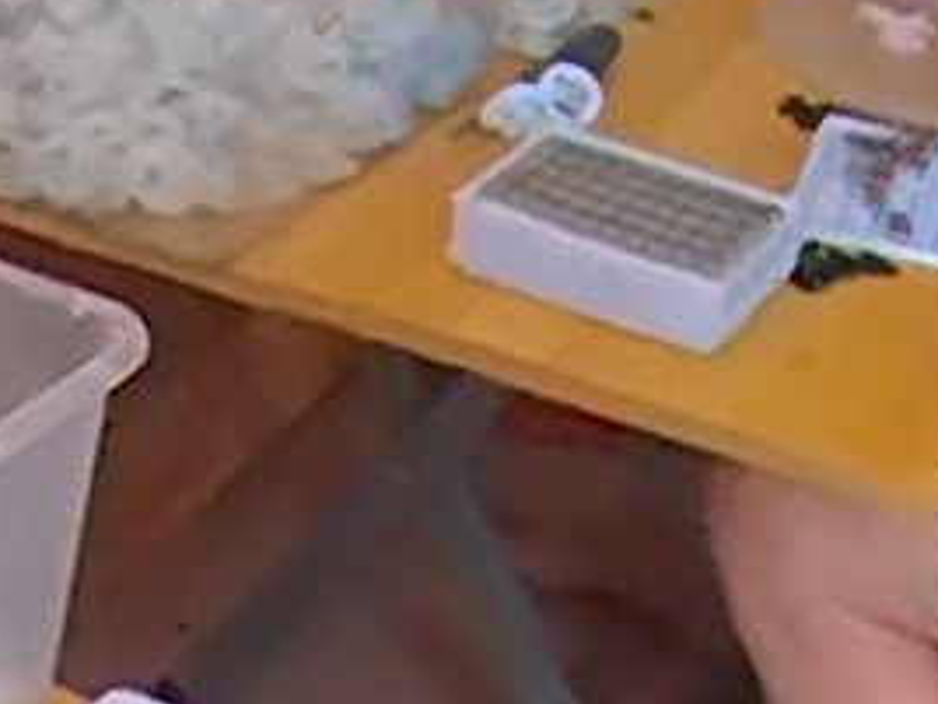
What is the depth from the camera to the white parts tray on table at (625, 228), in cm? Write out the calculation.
Opposite edges: (467, 183), (777, 289)
Real size across the line of sight ~ 14.3 cm
Size in pixels = sqrt((777 - 467)**2 + (289 - 183)**2) = 328 px
Focal length ~ 2040 px
Depth = focal length * real size / size in pixels = 2040 * 14.3 / 328 = 88.9 cm
